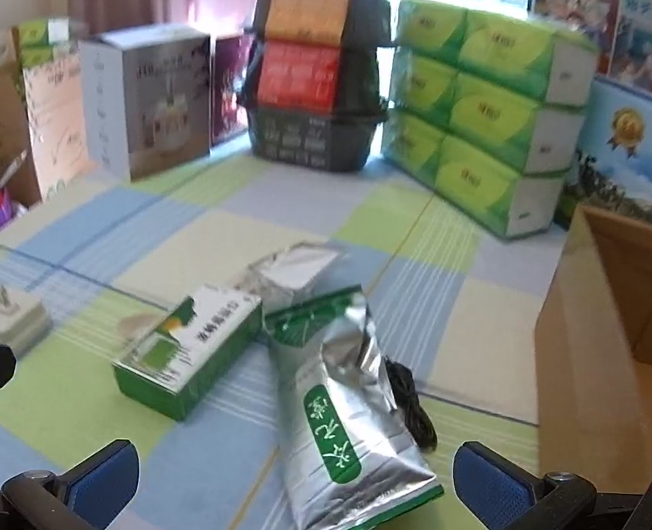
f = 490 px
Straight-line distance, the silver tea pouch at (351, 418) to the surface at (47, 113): 119.9 cm.
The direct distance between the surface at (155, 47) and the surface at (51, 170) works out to 80.3 cm.
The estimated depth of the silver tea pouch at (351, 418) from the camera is 27.3 cm.
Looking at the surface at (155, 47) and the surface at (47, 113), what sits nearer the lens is the surface at (155, 47).
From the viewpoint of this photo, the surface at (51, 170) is 116.2 cm away.
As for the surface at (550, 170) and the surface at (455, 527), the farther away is the surface at (550, 170).
